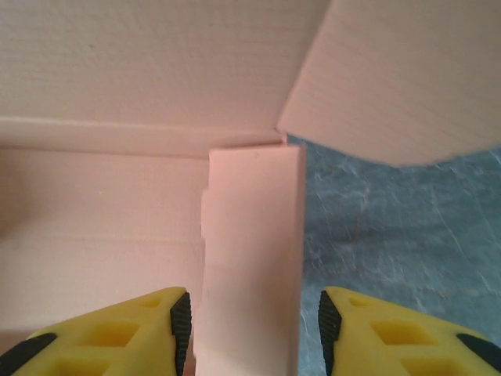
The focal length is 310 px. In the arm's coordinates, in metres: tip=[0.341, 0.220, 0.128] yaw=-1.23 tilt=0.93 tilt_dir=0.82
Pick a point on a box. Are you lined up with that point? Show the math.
Box: at (152, 175)
Going straight down, the gripper lands at: (277, 299)
Offset right in the image ≈ -0.061 m
Offset up in the image ≈ 0.056 m
Image right, in the arm's axes = (cos(yaw), sin(yaw)) = (cos(-1.23), sin(-1.23)) = (0.334, -0.942)
Image up, in the arm's axes = (-sin(yaw), cos(yaw)) = (0.942, 0.334)
Move = offset right · image right + offset up · image up = -0.061 · (0.334, -0.942) + 0.056 · (0.942, 0.334) = (0.032, 0.076) m
New position = tip + move = (0.341, 0.220) + (0.032, 0.076) = (0.373, 0.296) m
Length of the move = √(0.032² + 0.076²) = 0.082 m
Lined up (within 0.02 m)? 0.082 ≥ 0.02, so no
